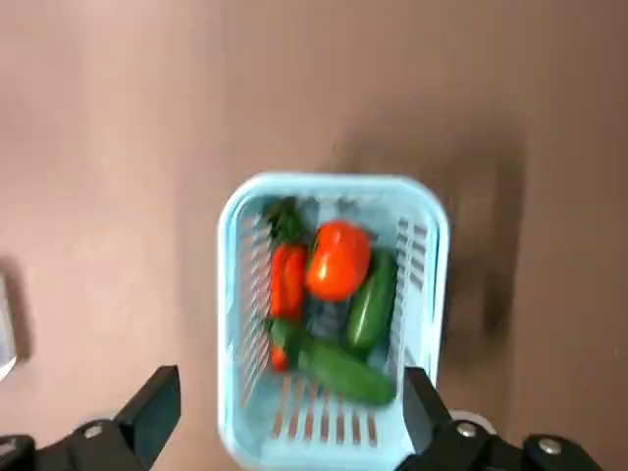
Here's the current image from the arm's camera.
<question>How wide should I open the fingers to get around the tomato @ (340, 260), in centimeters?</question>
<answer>About 6.3 cm across.</answer>
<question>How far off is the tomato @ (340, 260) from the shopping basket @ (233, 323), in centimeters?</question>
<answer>It comes to 12.8 cm.</answer>
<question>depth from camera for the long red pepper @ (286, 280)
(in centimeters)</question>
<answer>I'd say 45.0 cm.</answer>
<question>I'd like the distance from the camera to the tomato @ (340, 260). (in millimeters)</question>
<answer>406 mm or so.</answer>
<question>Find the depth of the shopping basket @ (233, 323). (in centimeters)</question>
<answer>I'd say 35.2 cm.</answer>
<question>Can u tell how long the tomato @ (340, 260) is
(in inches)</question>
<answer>About 3.5 in, I think.</answer>
